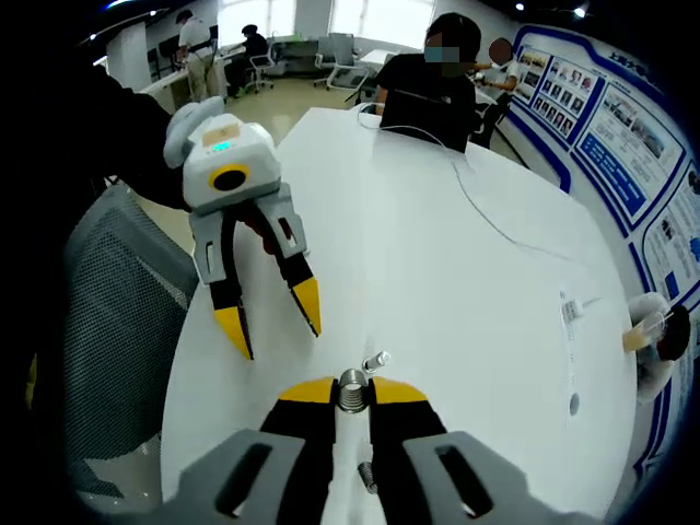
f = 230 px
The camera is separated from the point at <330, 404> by 7.8 cm.
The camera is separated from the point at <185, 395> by 17.2 cm.
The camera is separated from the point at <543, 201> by 46.0 cm.
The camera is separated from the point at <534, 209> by 42.6 cm.
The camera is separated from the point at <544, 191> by 49.8 cm.
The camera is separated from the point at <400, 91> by 37.9 cm.
